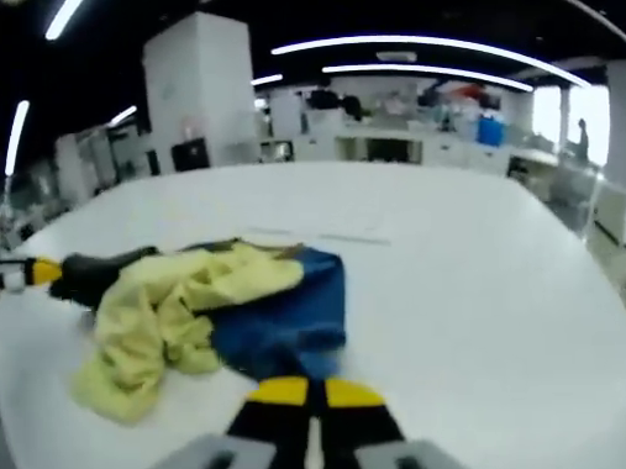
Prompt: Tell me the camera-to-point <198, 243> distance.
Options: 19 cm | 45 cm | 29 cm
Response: 45 cm

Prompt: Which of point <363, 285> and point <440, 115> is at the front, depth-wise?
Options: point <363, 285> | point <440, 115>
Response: point <363, 285>

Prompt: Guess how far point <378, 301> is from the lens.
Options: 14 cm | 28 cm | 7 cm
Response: 28 cm

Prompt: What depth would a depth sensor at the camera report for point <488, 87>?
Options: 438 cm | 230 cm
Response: 438 cm

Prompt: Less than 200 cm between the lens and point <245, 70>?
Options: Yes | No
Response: No

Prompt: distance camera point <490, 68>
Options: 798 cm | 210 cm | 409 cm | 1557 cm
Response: 409 cm

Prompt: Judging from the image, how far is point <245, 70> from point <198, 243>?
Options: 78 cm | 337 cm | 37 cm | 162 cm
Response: 337 cm

